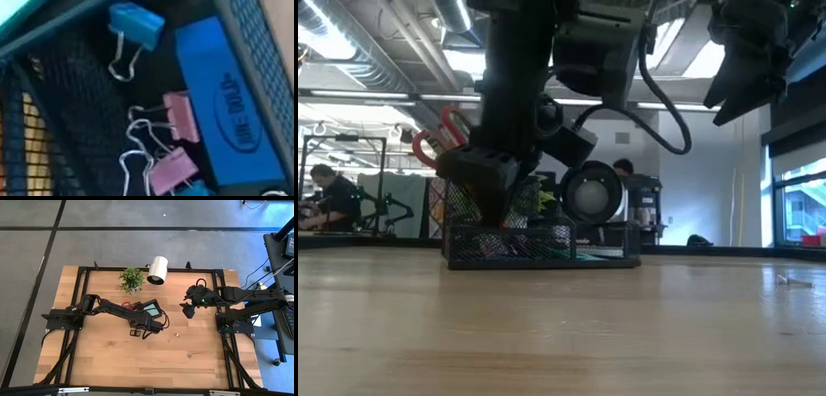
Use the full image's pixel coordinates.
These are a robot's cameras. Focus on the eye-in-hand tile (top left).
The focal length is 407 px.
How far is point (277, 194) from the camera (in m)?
0.127
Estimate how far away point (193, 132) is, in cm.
12.7
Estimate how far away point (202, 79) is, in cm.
11.6
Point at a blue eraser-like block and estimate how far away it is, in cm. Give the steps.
Pixel: (225, 120)
Edges: (189, 24), (253, 183)
Span in the image = sqrt((253 - 189)**2 + (183 - 24)**2) = 171 px
Physical span ~ 5.2 cm
Depth = focal length * physical span / span in the image = 407 * 5.2 / 171 = 12.4 cm
